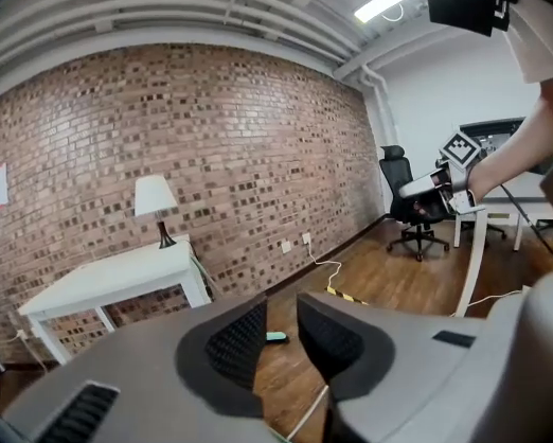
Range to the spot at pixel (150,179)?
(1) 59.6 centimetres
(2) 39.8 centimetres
1
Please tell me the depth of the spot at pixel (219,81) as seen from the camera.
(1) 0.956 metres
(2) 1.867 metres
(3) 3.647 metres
1
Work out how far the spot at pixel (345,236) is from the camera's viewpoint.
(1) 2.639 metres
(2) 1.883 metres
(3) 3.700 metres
2
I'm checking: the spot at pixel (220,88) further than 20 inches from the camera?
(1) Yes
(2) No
1
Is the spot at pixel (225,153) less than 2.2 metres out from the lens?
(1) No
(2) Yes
2
